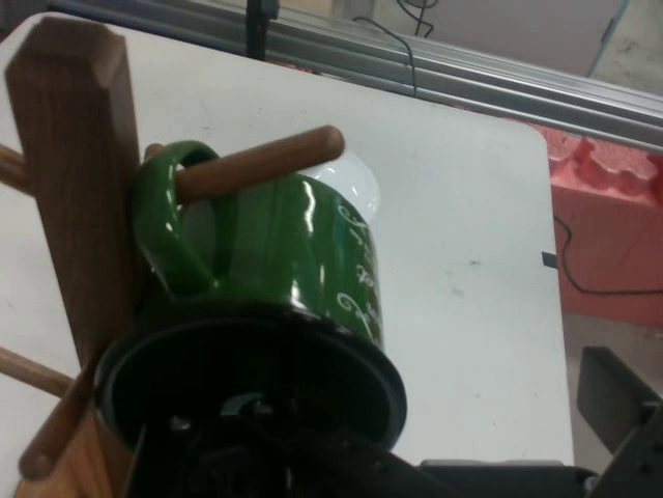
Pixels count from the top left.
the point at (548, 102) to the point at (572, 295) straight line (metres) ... 0.541
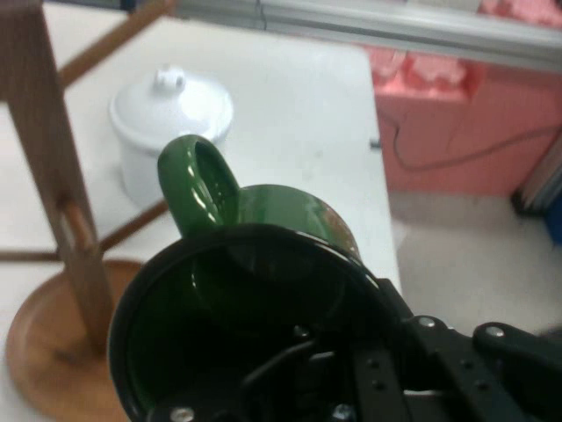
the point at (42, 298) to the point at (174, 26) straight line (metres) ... 0.455
